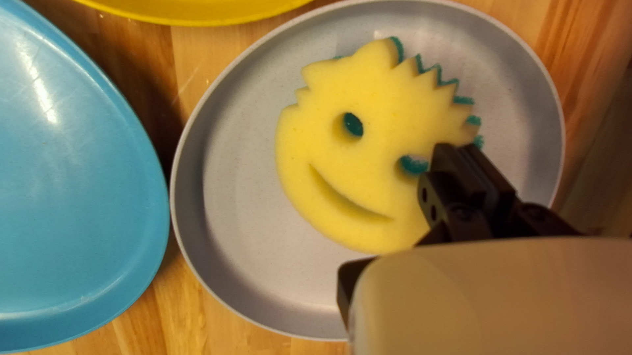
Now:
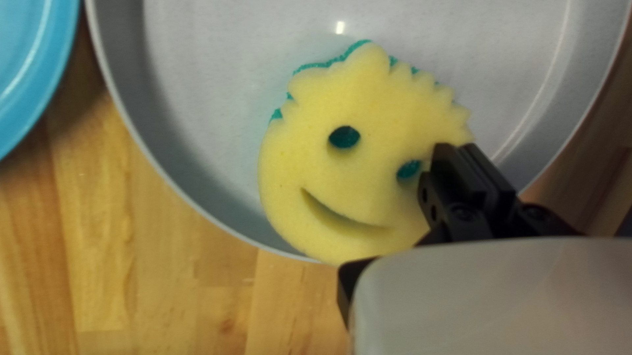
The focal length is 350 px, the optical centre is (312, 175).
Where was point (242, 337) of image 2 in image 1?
out of view
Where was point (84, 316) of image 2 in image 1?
out of view
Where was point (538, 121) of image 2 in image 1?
hidden
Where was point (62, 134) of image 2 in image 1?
[158, 274]
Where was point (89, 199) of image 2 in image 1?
[176, 307]
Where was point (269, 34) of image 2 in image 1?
[284, 206]
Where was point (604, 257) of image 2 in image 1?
on the gripper
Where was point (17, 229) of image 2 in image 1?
[135, 327]
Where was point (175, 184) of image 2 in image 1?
[231, 308]
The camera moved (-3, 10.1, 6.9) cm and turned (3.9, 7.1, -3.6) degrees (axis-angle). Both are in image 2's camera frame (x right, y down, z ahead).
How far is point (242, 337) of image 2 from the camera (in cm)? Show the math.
Match in image 1: out of view, so can't triangulate
Depth by eye: about 24.7 cm
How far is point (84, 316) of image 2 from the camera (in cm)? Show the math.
Match in image 1: out of view, so can't triangulate
Depth by eye: about 21.1 cm
